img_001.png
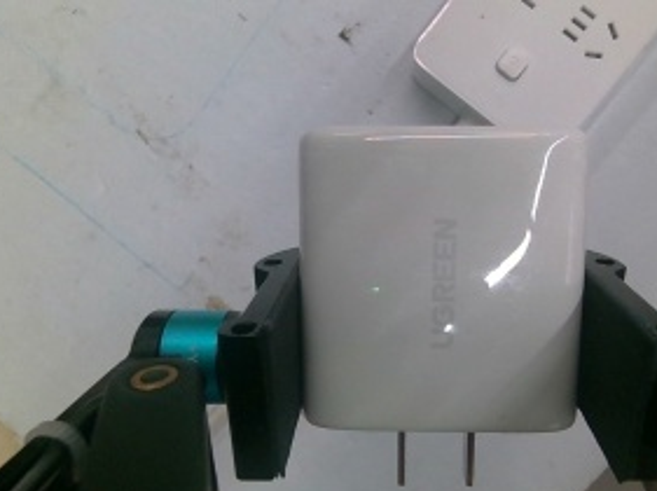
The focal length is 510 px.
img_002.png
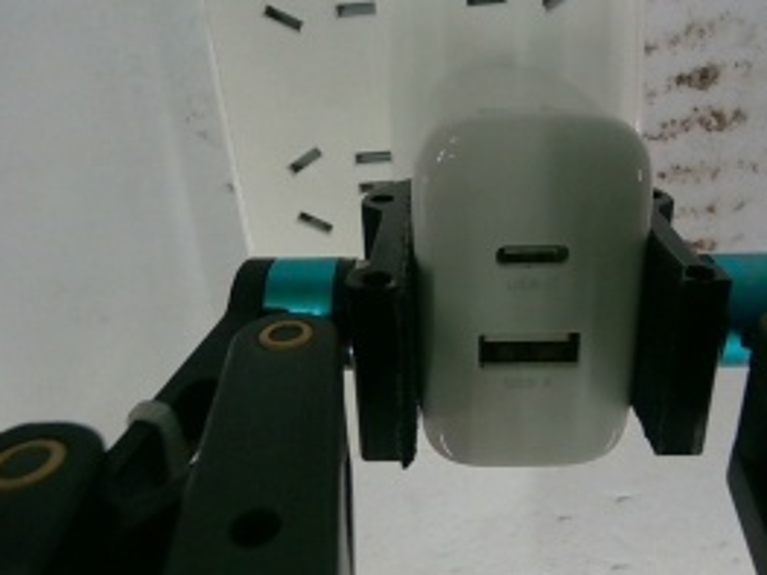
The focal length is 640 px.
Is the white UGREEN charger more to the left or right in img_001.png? Right
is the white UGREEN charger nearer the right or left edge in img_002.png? Right
